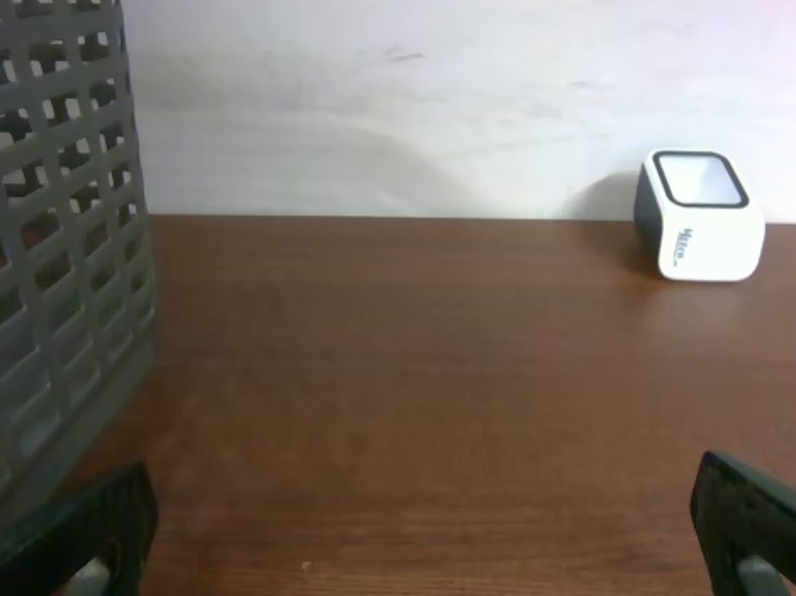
Query: Based on this wrist cam shot, is the dark grid-walled bin at [21, 274] left of where the TCP is now?
Result: Yes.
Query: how far forward along the tool axis is the dark grid-walled bin at [21, 274] relative to the finger tips
In inches, please.
Result: 5.8
